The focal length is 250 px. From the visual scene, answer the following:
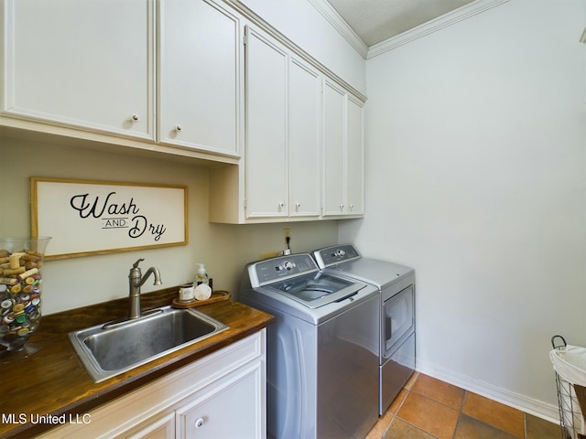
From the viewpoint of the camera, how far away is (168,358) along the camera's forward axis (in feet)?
2.70

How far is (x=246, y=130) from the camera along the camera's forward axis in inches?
52.2

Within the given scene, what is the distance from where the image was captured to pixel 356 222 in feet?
8.24

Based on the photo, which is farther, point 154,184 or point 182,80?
point 154,184

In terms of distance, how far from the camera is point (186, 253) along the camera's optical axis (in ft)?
4.66

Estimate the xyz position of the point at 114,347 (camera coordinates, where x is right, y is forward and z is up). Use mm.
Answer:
(-769, 1074, -551)

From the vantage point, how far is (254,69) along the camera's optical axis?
1.35 metres

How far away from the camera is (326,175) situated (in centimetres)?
188

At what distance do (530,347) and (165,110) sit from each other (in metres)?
2.60

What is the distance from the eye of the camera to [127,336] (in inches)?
43.4

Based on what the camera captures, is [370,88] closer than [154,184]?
No

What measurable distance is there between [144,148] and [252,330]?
0.87 metres

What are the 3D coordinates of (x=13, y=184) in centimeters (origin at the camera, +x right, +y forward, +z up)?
(-104, 93, 13)

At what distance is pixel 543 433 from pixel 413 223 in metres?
1.51

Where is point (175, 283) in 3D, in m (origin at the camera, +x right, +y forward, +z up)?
(-0.65, 1.37, -0.35)

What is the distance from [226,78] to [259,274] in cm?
110

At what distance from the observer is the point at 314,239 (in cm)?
233

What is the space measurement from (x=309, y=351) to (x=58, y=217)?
1.24m

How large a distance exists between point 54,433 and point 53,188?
85 cm

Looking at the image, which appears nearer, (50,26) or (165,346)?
(50,26)

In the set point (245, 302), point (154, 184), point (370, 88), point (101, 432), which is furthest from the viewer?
point (370, 88)

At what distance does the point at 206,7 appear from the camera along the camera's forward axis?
3.75 ft

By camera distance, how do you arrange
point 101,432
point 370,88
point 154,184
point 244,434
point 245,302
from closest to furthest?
1. point 101,432
2. point 244,434
3. point 154,184
4. point 245,302
5. point 370,88
